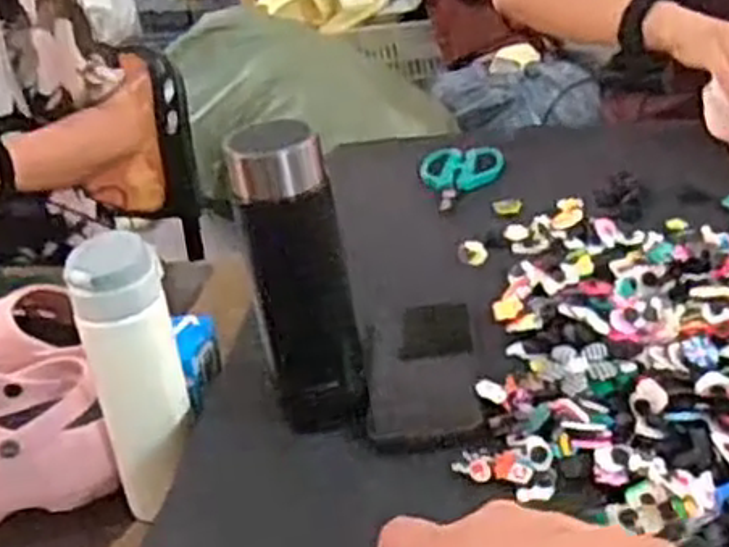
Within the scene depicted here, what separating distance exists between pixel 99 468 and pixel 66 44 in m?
0.65

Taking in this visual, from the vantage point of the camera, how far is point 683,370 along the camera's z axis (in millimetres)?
663

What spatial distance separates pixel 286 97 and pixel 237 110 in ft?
0.40

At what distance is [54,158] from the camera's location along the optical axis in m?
1.34

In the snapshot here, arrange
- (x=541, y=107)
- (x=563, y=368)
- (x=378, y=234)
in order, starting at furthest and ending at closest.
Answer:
1. (x=541, y=107)
2. (x=378, y=234)
3. (x=563, y=368)

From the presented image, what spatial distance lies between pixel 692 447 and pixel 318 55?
6.906 feet

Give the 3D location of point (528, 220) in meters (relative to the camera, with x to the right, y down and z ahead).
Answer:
(0.148, -0.048, 0.913)

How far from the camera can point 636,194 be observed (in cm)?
90.9

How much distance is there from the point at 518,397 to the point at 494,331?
0.300ft

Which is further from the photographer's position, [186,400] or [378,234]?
[378,234]

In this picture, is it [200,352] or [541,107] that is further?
[541,107]

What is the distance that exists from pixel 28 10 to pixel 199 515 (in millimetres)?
824

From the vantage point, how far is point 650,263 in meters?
0.79

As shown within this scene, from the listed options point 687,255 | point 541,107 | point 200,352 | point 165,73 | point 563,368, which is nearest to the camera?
point 563,368

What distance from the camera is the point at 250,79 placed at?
2.50m

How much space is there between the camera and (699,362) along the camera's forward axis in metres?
0.66

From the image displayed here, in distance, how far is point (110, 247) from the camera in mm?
732

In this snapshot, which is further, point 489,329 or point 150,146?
point 150,146

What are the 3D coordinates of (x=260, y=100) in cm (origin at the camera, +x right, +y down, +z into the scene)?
(-25.2, -41.9, 248.6)

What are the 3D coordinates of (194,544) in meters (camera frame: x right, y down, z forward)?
(-0.105, 0.168, 0.648)

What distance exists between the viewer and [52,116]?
1.32 meters

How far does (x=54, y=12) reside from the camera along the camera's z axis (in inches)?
50.50

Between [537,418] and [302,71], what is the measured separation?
6.556 feet
